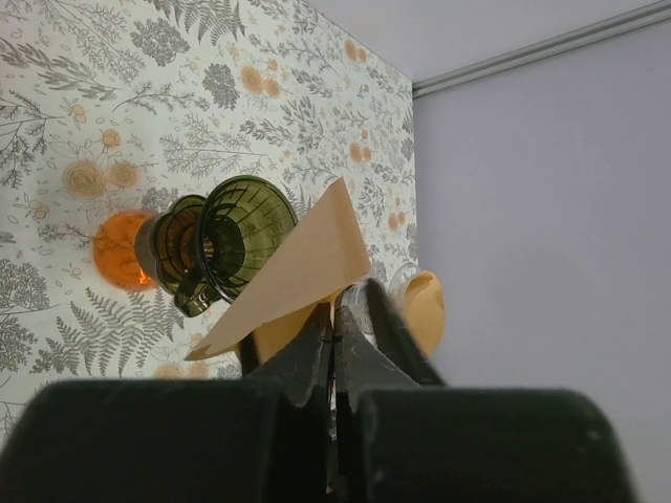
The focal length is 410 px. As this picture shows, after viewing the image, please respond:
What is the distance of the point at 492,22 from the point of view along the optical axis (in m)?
0.765

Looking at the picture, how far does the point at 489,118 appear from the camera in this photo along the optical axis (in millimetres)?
920

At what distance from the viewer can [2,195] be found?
0.361m

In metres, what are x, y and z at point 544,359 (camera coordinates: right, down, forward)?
(0.427, 0.215, 0.835)

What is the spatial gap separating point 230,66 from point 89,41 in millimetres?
185

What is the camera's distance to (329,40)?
0.747 m

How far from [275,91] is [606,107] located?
63.5 centimetres

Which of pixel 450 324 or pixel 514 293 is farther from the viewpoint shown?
pixel 450 324

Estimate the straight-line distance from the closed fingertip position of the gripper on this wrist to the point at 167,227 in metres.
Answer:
0.226

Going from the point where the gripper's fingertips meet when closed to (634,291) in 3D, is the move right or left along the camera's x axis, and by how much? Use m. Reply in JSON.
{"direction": "right", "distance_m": 0.550}

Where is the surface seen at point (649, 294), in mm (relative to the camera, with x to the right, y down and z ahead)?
(565, 72, 731)

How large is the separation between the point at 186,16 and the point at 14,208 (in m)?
0.317

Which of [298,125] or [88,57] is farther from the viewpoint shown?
[298,125]

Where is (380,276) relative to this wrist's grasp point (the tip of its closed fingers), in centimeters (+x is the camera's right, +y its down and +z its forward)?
(9.1, 2.4, 69.7)

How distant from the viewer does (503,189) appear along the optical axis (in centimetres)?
89.6

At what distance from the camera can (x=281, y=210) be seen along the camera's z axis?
1.168ft

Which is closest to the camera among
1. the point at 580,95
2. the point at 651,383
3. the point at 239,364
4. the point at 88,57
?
the point at 88,57

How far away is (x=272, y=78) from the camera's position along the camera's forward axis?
629 mm

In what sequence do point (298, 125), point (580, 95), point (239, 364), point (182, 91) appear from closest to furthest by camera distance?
point (182, 91), point (239, 364), point (298, 125), point (580, 95)

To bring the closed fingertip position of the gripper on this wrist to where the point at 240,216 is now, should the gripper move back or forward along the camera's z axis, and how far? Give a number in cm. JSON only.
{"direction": "forward", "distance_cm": 21.1}

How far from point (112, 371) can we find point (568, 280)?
2.635 ft

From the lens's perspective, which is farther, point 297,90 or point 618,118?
point 618,118

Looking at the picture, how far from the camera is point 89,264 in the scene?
414 millimetres

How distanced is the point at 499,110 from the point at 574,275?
391 mm

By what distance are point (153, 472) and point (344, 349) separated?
6.8cm

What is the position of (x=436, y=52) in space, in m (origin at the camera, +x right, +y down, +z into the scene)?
(0.215, -0.437, 0.876)

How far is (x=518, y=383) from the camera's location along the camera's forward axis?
864 mm
